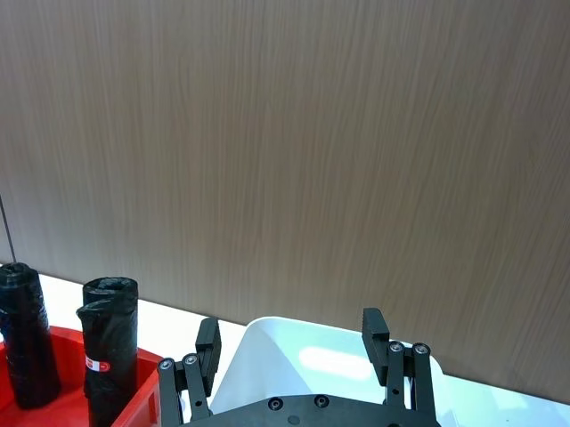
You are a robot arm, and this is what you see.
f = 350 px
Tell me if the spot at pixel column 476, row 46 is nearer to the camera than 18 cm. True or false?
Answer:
False.
